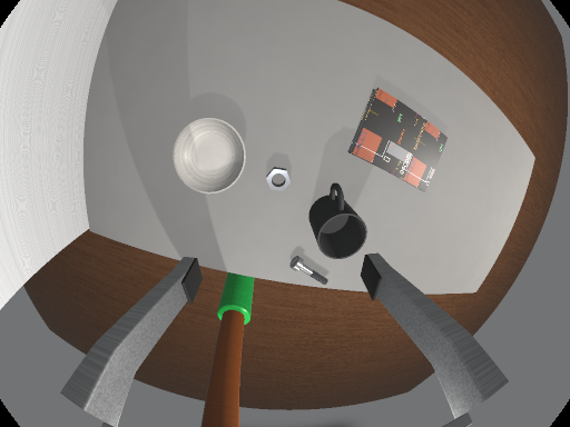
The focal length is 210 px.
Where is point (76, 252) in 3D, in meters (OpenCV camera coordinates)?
(-2.045, 0.387, 1.327)

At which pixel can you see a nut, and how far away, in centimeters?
(278,186), 37.8 centimeters

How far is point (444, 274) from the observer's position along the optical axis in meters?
0.527

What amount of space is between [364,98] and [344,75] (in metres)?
0.057

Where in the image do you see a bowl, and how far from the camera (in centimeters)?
[209, 156], 36.0 centimeters

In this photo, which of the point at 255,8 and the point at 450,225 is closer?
the point at 255,8

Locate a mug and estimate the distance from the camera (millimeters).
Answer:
(340, 229), 431 millimeters

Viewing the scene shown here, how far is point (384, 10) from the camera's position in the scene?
2.552 ft

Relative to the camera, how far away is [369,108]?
331 mm

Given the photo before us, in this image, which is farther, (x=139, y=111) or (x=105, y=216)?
(x=105, y=216)

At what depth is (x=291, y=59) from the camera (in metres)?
0.303

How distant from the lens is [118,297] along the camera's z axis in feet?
5.048

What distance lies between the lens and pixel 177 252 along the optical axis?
1.445 ft

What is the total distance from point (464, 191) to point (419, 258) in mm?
224

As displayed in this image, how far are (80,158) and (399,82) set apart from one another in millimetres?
752

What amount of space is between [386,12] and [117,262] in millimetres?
2729

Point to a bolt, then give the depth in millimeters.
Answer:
(298, 265), 431 millimeters

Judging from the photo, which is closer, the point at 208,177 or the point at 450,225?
the point at 208,177

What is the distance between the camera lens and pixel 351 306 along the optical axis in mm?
1648

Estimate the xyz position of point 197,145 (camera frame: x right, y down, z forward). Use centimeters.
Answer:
(-15.9, -12.5, 35.0)

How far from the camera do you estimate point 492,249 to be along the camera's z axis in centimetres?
51.7

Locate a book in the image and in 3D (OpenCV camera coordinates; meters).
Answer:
(397, 140), at (0.216, -0.139, 0.348)
